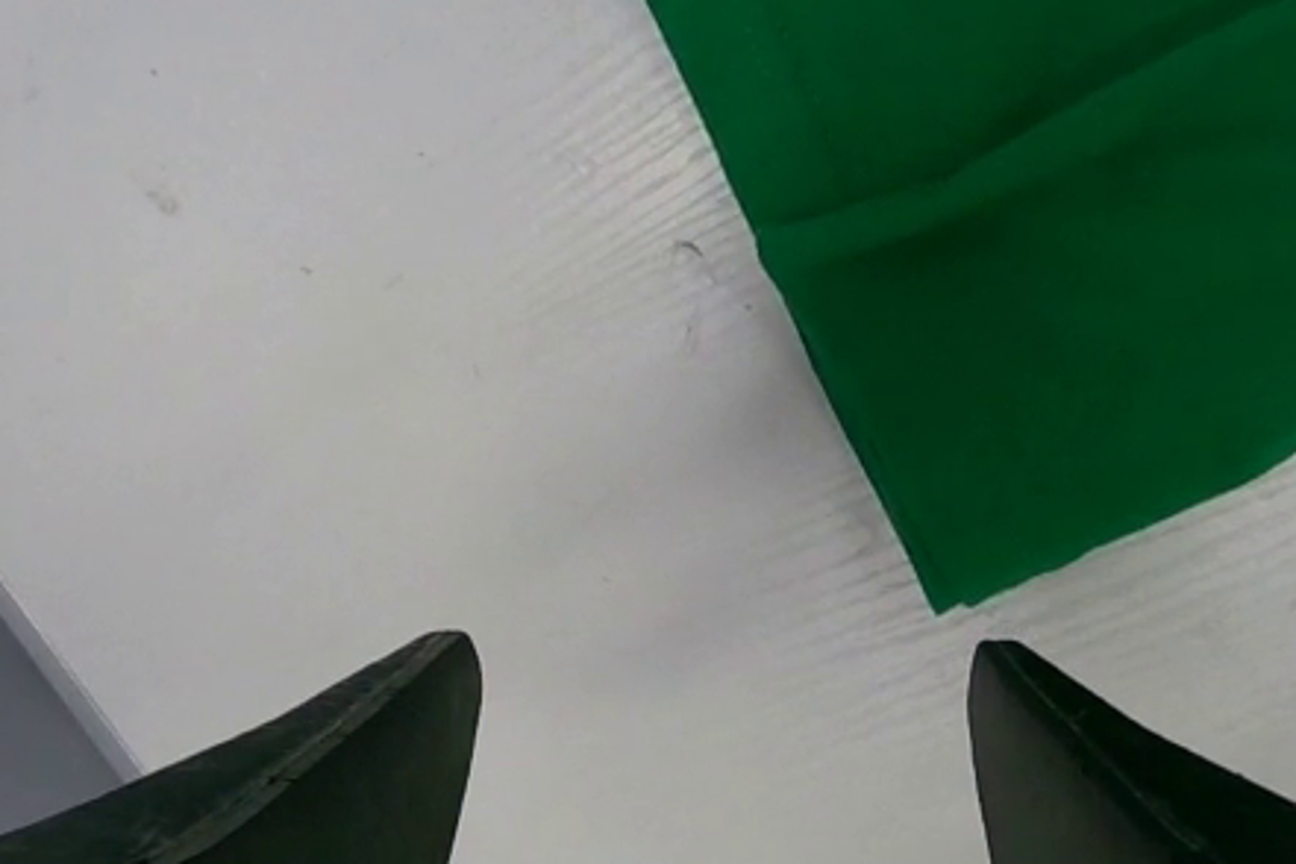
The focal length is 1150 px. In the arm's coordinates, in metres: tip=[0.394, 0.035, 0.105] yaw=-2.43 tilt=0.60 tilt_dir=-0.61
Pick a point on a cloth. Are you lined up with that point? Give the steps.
Cloth: at (1171, 142)
Spot straight below the gripper: (811, 480)
Error right in the picture ≈ 0.061 m
Error up in the picture ≈ 0.065 m
Picture right, in the arm's axes = (cos(yaw), sin(yaw)) = (cos(-2.43), sin(-2.43)) = (-0.757, -0.653)
Picture up, in the arm's axes = (-sin(yaw), cos(yaw)) = (0.653, -0.757)
Move = error right * picture right + error up * picture up = 0.061 * (-0.757, -0.653) + 0.065 * (0.653, -0.757) = (-0.004, -0.089) m
New position = tip + move = (0.394, 0.035) + (-0.004, -0.089) = (0.390, -0.054) m
Distance to move = sqrt((-0.004)^2 + (-0.089)^2) = 0.089 m
Lined up (within 0.02 m)? 0.089 >= 0.02, so no
